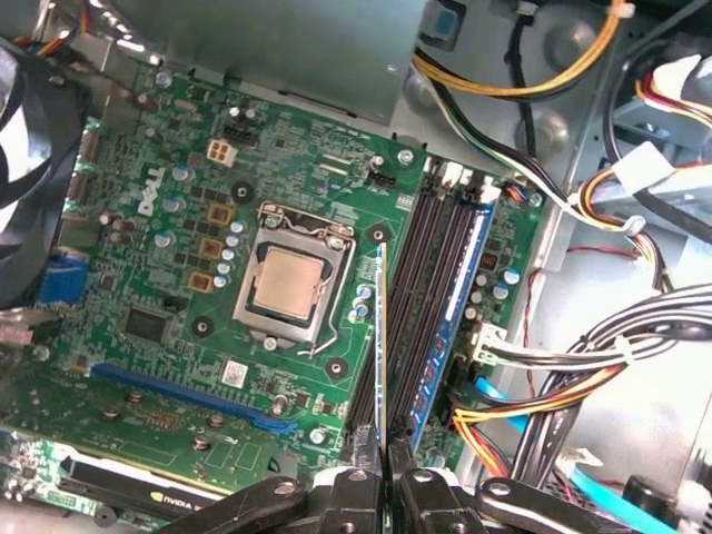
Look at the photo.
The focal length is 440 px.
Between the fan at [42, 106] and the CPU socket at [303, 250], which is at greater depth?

The CPU socket.

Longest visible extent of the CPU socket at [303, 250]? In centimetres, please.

7.1 cm.

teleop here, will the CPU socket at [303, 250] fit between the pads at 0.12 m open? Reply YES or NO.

YES.

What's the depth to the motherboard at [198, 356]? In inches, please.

9.4 in.

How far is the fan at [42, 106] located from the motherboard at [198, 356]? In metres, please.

0.135 m.

